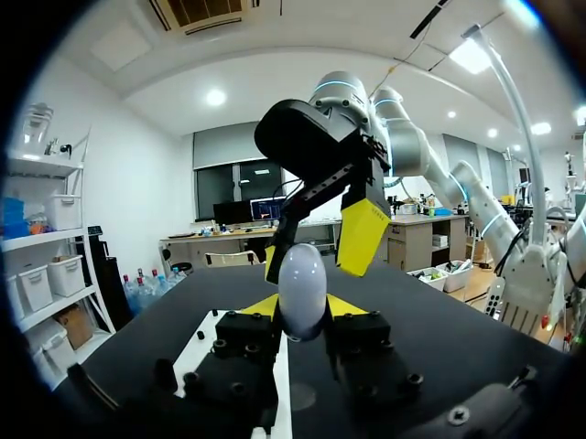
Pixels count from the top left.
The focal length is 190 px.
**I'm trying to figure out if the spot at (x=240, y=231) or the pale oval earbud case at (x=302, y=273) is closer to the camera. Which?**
It looks like the pale oval earbud case at (x=302, y=273) is nearer.

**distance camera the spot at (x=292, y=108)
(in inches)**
It's roughly 6 inches from the lens.

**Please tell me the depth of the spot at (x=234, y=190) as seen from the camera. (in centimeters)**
Close to 302 centimeters.

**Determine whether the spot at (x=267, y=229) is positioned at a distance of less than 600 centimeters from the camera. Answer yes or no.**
Yes

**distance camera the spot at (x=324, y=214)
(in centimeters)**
It's roughly 295 centimeters from the lens.

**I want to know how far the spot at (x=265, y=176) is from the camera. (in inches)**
The depth is 120 inches.

